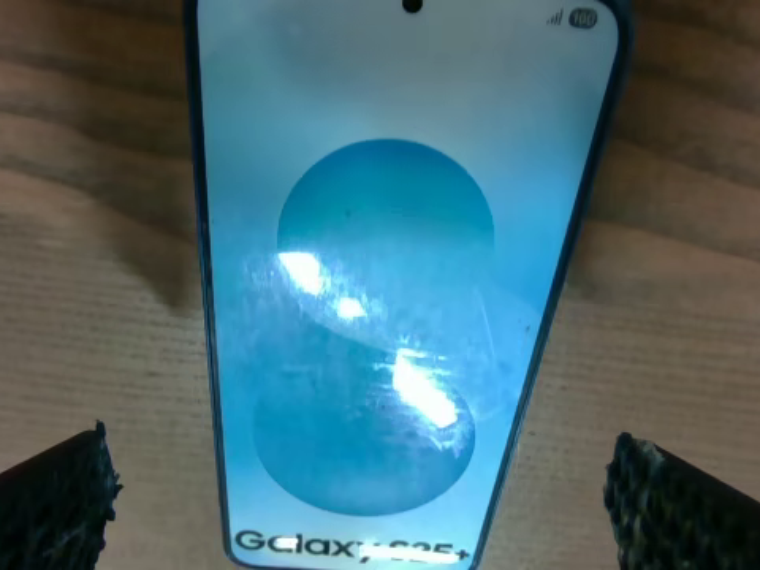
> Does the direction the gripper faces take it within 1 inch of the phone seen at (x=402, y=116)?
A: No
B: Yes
A
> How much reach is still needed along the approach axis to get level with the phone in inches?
1 inch.
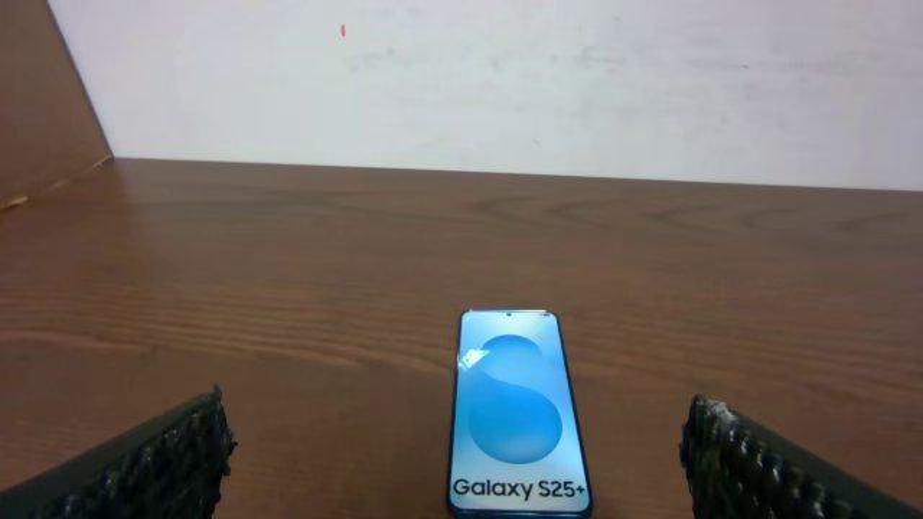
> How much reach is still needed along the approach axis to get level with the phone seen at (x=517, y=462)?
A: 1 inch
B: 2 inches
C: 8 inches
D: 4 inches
D
